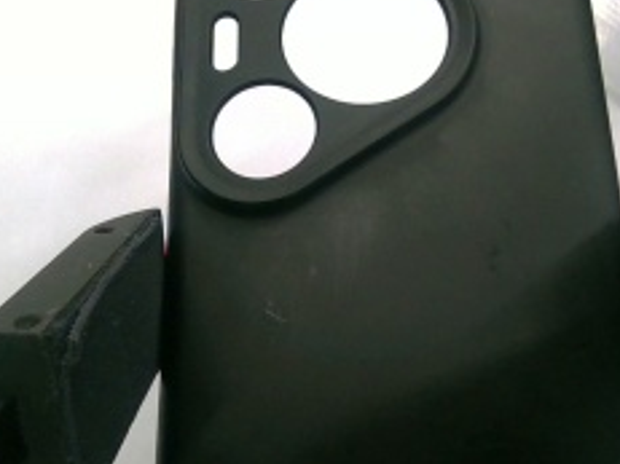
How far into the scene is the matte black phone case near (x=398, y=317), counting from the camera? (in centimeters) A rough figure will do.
The camera is 9 centimeters from the matte black phone case near (x=398, y=317).
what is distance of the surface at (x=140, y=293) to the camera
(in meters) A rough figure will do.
It's about 0.09 meters away.
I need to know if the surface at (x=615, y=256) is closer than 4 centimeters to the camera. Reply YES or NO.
NO
